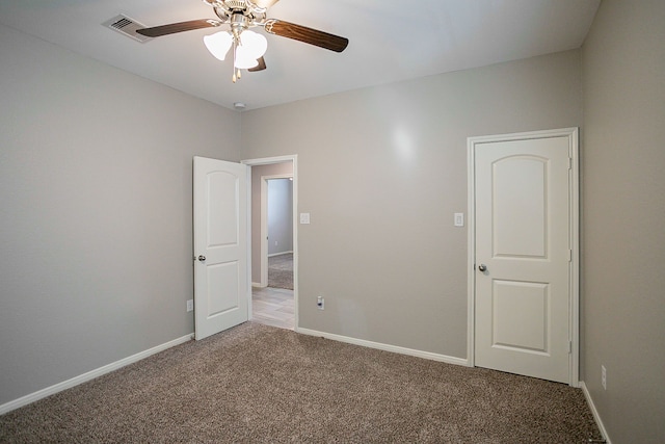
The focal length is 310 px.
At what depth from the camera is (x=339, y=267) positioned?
3.40m

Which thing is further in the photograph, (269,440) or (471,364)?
(471,364)

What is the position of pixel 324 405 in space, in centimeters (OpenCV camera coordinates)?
(-6, 130, 223)

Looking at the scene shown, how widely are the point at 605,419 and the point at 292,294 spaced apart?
4303 mm

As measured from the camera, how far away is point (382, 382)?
2.54 m

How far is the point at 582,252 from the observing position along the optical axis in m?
2.39

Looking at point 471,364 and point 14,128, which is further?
point 471,364

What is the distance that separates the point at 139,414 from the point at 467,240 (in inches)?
111

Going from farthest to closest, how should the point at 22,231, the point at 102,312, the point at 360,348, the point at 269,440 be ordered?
the point at 360,348 > the point at 102,312 > the point at 22,231 > the point at 269,440

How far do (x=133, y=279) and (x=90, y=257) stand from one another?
419mm

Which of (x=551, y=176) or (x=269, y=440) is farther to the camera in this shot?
(x=551, y=176)

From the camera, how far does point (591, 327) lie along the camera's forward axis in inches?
86.5

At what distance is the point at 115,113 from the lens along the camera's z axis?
2.77 meters

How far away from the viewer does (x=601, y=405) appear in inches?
76.9

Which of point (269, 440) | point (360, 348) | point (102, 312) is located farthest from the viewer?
point (360, 348)

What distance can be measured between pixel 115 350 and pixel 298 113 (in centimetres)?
293

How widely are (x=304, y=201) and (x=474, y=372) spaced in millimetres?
2331

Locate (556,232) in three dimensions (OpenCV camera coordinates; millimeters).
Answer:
(1770, 82, 2486)

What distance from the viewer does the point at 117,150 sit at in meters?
2.79

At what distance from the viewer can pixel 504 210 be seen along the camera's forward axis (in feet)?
8.70

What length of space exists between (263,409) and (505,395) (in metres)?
1.77

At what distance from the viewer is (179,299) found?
3.32 meters

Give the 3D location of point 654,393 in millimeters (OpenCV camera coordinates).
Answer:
(1290, 688, 1262)
